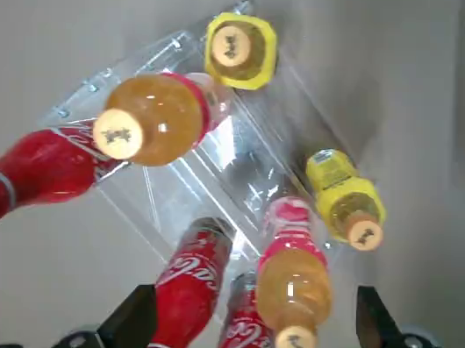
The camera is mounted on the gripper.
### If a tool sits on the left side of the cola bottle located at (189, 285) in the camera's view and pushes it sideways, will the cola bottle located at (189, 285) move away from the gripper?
no

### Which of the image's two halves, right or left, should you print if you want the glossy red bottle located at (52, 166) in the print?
left

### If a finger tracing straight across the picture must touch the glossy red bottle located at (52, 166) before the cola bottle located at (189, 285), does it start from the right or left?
left

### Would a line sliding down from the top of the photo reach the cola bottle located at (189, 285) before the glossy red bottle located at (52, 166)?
no

